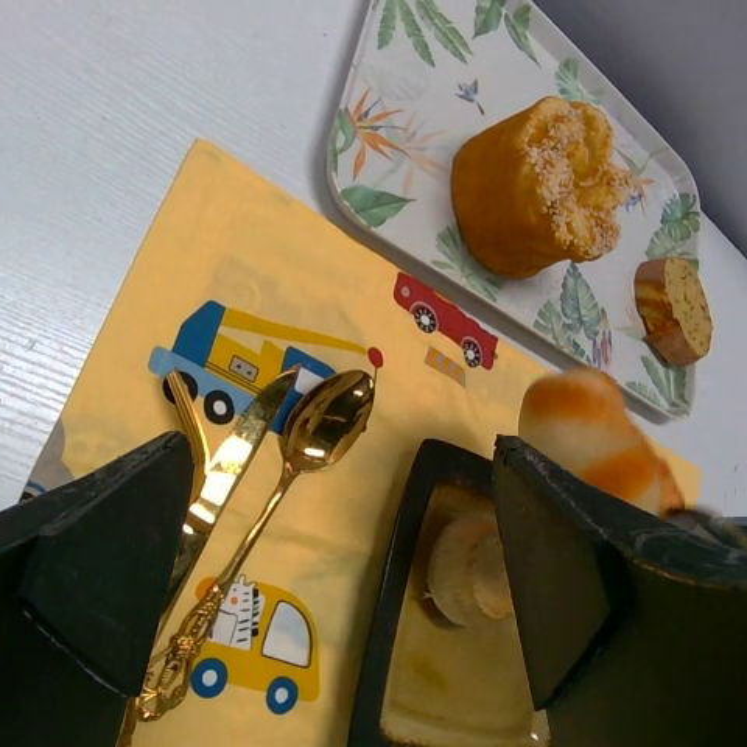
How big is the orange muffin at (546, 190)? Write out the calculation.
Actual size ~ 12.7 cm
Opposite edges: (461, 238), (614, 154)
Size in pixels = sqrt((614 - 461)**2 + (238 - 154)**2) = 175 px
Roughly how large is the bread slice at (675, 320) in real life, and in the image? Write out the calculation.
Actual size ~ 10.7 cm
Opposite edges: (660, 259), (687, 366)
Size in pixels = sqrt((687 - 660)**2 + (366 - 259)**2) = 110 px
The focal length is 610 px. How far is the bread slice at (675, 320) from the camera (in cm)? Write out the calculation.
Distance from the camera = focal length * actual size / size in pixels = 610 * 10.7 / 110 = 59.3 cm
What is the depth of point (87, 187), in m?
0.308
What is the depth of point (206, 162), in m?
0.348
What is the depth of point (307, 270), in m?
0.375
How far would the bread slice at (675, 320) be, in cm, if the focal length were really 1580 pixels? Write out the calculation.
Distance from the camera = focal length * actual size / size in pixels = 1580 * 10.7 / 110 = 153.7 cm
